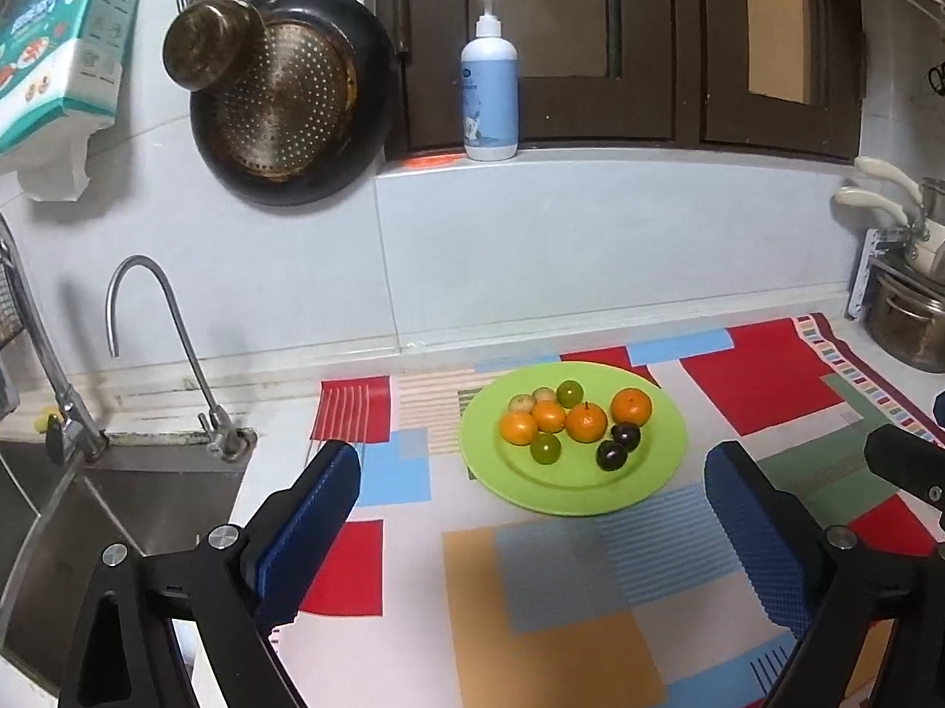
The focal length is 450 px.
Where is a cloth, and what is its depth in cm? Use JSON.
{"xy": [574, 625], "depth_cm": 25.8}
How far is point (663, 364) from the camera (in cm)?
54.3
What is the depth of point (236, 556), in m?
0.06
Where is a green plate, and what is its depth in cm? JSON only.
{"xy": [655, 467], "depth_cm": 37.5}
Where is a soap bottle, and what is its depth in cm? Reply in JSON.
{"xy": [490, 84], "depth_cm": 40.5}
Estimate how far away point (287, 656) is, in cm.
21.0
